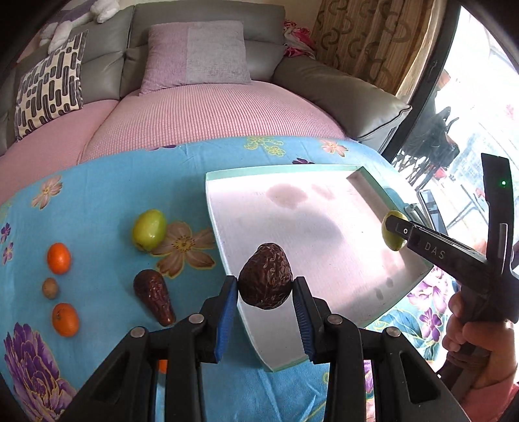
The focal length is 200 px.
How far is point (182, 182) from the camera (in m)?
0.258
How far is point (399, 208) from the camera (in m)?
0.337
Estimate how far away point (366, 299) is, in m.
0.206
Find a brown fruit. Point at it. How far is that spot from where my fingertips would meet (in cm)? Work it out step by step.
Where the fingertips would meet: at (262, 280), depth ≈ 13.1 cm
Brown fruit: at (265, 276), depth ≈ 11.7 cm
Ahead = object depth − fingertip depth = 11.7 − 13.1 = -1.4 cm
Right of the fingertips ≈ 0.2 cm
Down from the fingertips ≈ -0.7 cm
Total distance = √(ahead² + right² + down²) = √((-1.4)² + 0.2² + (-0.7)²) = 1.6 cm
